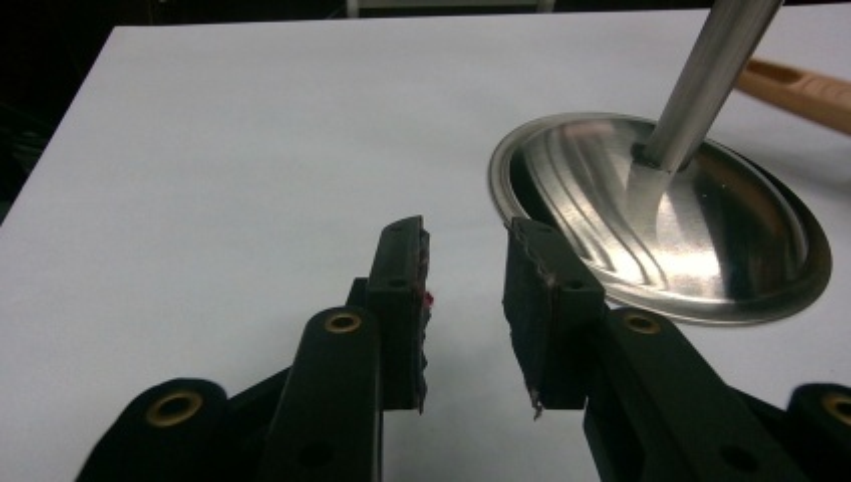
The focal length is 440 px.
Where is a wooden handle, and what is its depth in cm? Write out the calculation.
Position in the image: (801, 91)
Endpoints: (792, 110), (807, 71)
Apparent size = √((807 − 792)² + (110 − 71)²) = 42 px
Actual size ≈ 1.9 cm
Depth = focal length × actual size ÷ apparent size = 440 × 1.9 ÷ 42 = 19.9 cm
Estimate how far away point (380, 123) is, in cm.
23.3
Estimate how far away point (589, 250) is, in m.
0.17
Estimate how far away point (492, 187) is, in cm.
19.2
